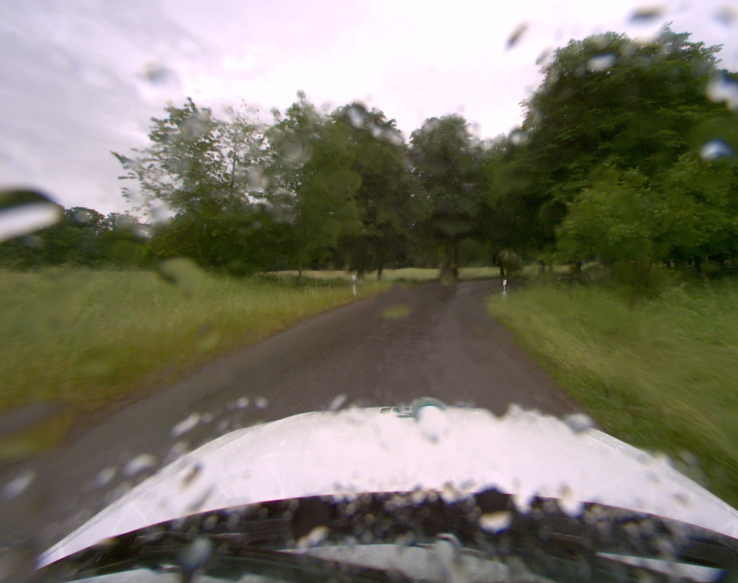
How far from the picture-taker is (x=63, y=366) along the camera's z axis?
4.66m

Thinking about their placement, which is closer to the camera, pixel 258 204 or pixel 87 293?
pixel 87 293

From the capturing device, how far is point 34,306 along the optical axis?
551 centimetres

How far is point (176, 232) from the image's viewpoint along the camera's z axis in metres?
15.8

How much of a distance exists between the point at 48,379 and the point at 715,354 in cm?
763

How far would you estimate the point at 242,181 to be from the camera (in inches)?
704

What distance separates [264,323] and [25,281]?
417cm

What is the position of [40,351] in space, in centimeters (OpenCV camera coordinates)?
(-369, 65, 466)

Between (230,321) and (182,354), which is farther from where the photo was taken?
(230,321)

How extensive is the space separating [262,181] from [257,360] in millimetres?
12800

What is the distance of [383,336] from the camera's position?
8316 mm

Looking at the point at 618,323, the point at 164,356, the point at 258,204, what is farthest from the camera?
the point at 258,204

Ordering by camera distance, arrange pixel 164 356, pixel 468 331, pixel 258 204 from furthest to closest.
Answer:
pixel 258 204 > pixel 468 331 > pixel 164 356

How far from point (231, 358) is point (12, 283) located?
11.8 ft

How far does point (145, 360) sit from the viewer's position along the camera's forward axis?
5.83 metres

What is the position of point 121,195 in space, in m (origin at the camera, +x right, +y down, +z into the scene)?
(-9.74, -3.81, 15.57)

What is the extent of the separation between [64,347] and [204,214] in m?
10.8

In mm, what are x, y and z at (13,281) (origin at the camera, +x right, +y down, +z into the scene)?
(-5671, -186, 6589)

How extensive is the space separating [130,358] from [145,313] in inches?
97.3

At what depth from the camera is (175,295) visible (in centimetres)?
944

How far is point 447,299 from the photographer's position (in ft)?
55.9

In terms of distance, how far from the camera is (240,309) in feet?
31.6

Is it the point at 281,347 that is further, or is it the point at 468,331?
the point at 468,331
